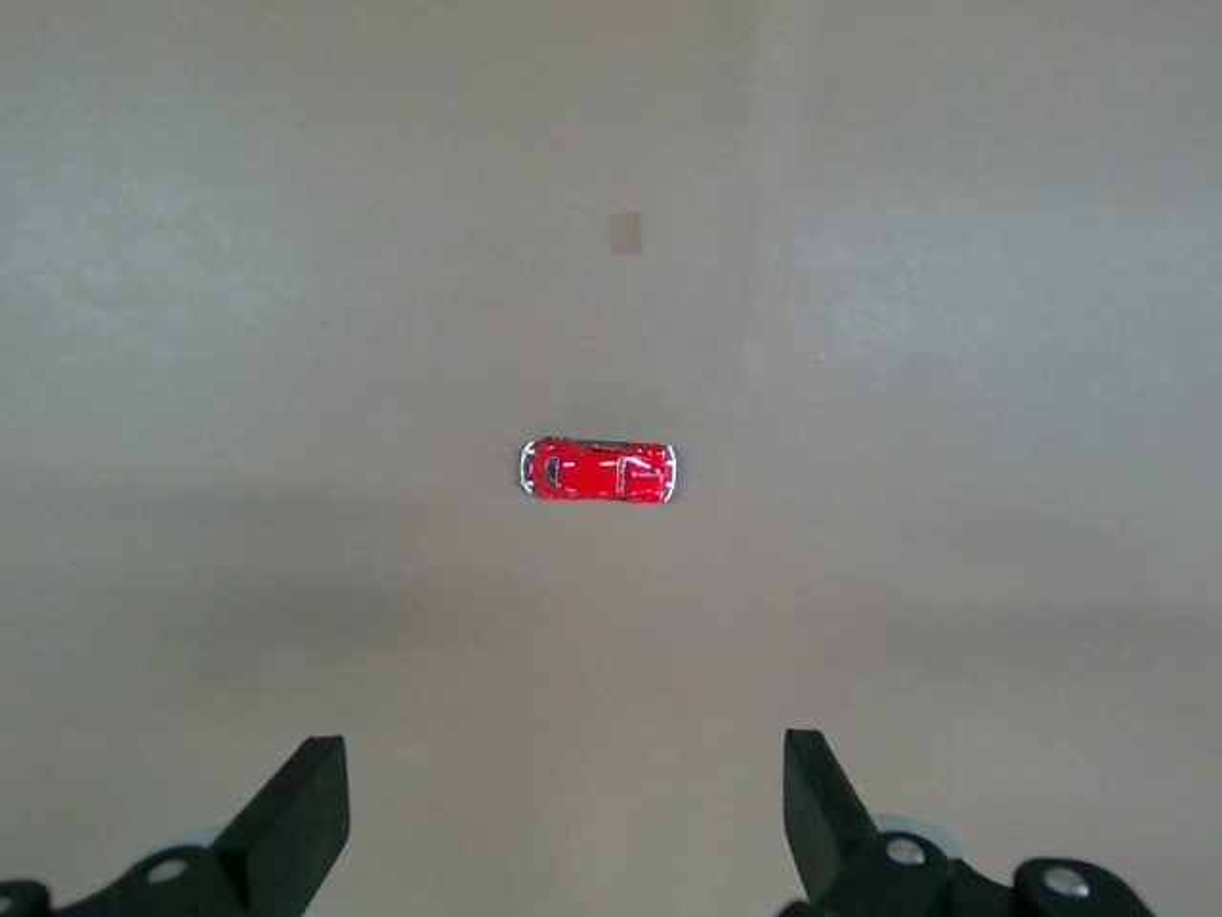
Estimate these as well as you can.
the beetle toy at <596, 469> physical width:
0.043 m
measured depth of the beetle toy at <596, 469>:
0.549 m
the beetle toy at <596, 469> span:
0.121 m
